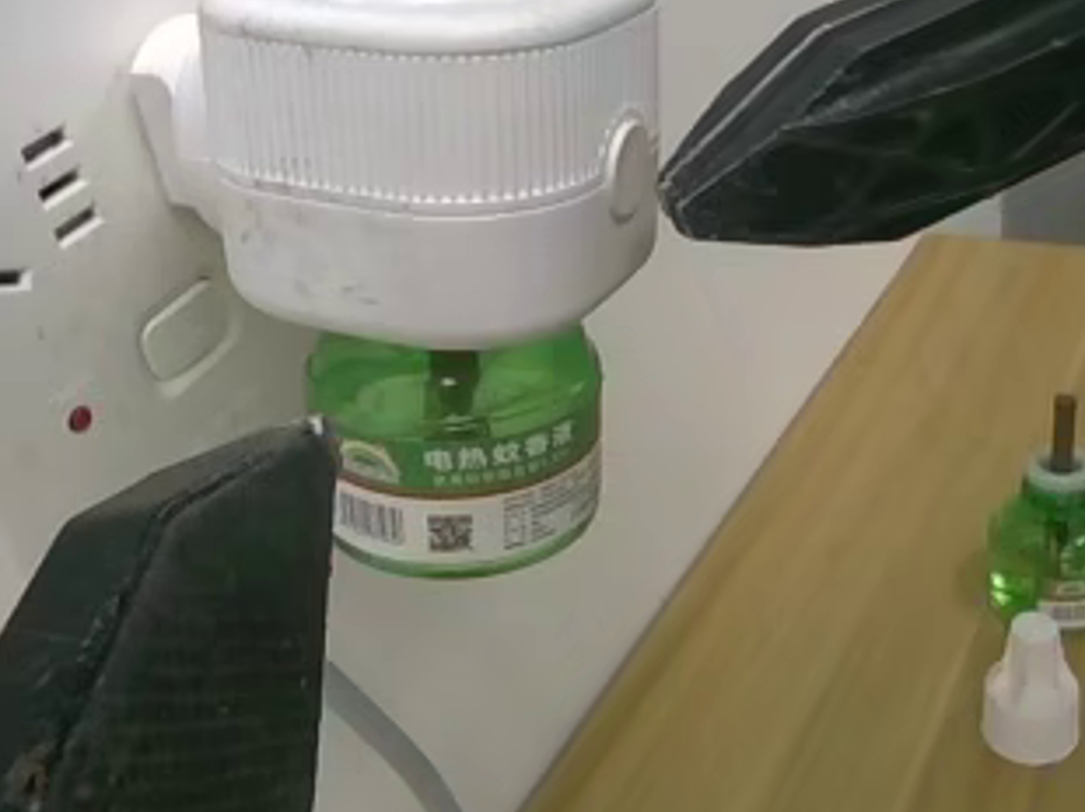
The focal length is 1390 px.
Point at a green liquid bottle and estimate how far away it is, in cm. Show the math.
Location: (467, 446)
Edges: (454, 351), (460, 575)
Size in pixels = sqrt((460 - 454)**2 + (575 - 351)**2) = 224 px
True size ~ 3.2 cm
Distance = focal length * true size / size in pixels = 1390 * 3.2 / 224 = 19.9 cm
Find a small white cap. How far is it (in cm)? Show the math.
Location: (1034, 684)
Edges: (1030, 614), (1030, 764)
Size in pixels = 764 - 614 = 150 px
True size ~ 4.5 cm
Distance = focal length * true size / size in pixels = 1390 * 4.5 / 150 = 41.7 cm
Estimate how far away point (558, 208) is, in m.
0.17
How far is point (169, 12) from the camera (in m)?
0.21
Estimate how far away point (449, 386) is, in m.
0.18
